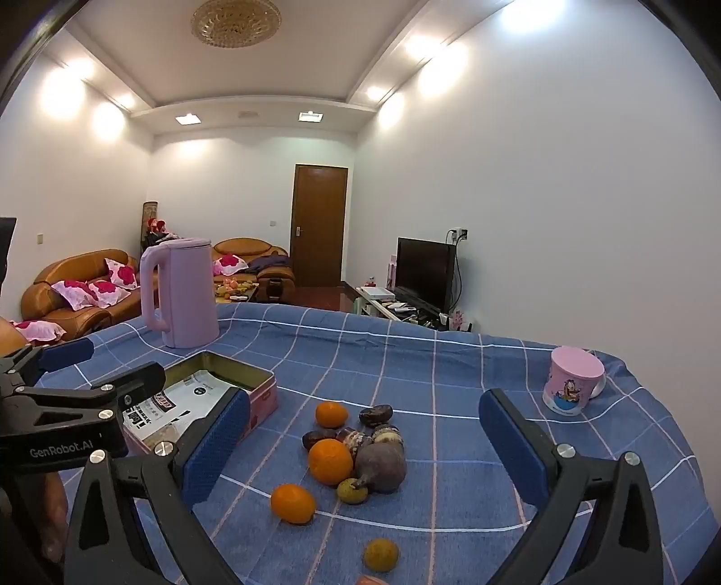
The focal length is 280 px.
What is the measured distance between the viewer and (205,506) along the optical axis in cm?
17.2

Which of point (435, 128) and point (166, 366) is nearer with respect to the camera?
point (166, 366)

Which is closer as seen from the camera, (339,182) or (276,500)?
(276,500)

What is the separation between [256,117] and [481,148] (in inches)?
140.51

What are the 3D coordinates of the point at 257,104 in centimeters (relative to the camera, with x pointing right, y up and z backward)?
(-145.5, 282.8, -281.7)

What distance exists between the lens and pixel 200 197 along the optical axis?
3.58m

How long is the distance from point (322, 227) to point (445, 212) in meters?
2.90

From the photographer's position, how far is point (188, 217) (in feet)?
11.77

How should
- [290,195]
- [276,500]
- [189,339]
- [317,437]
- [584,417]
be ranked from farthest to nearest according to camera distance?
[290,195] → [189,339] → [584,417] → [317,437] → [276,500]

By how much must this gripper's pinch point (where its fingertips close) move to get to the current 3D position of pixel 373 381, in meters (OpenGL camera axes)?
(0.015, -0.080, -0.306)

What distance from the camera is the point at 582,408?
322 mm

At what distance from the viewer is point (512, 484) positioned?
21.7 centimetres

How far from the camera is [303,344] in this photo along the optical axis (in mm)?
520

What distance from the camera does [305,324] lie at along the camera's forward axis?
547 millimetres

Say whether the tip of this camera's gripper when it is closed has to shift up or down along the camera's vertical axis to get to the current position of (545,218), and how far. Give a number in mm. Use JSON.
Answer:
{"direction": "up", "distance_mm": 469}

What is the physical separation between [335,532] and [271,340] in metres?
0.41

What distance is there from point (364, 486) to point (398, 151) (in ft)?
9.90

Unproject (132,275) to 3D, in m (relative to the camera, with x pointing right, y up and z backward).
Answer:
(-2.612, 0.387, -2.308)

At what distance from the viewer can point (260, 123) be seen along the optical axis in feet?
11.38

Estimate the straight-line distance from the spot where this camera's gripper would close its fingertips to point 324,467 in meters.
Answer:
0.15

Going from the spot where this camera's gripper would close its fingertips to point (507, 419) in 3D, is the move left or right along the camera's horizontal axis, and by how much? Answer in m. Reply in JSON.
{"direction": "right", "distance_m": 0.049}

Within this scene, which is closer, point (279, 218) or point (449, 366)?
point (449, 366)

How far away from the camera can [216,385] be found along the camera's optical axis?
371 millimetres

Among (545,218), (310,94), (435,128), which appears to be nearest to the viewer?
(545,218)

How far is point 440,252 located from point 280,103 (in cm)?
316.4

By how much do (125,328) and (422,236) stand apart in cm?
215.9

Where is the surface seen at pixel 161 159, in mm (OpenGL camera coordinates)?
(-3325, 2491, -3146)
